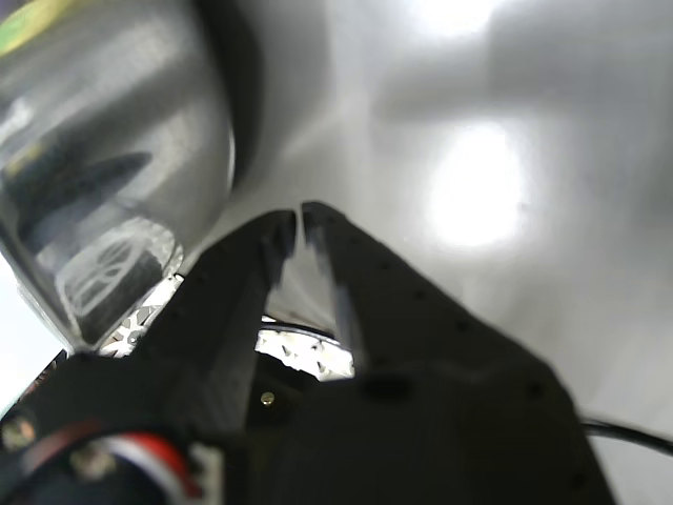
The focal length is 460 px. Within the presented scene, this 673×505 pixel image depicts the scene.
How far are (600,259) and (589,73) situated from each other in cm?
6.0

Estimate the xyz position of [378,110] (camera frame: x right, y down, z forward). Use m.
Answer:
(0.016, -0.044, 0.131)

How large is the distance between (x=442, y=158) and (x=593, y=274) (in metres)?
0.061

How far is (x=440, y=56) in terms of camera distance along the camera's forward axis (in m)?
0.106

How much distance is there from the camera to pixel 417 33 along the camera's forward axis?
0.343 ft

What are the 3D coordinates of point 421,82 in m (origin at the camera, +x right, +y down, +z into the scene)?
(0.026, -0.048, 0.115)

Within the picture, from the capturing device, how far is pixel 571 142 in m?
0.100

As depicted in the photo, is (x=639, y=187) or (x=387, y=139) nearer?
(x=639, y=187)

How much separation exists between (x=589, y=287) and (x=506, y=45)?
82 millimetres

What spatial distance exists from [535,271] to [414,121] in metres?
0.063

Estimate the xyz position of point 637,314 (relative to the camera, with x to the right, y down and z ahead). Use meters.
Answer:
(0.104, 0.020, 0.119)

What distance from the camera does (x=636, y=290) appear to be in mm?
114

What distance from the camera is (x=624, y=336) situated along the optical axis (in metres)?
0.129

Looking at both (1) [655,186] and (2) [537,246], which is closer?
(1) [655,186]

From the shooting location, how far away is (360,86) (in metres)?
0.128

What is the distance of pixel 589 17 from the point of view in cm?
7.4

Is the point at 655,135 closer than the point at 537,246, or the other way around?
the point at 655,135

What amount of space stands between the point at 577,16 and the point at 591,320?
0.103 metres

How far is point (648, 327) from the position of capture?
0.391 feet

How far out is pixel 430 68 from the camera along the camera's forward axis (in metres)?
0.111

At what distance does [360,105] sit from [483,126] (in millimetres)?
39
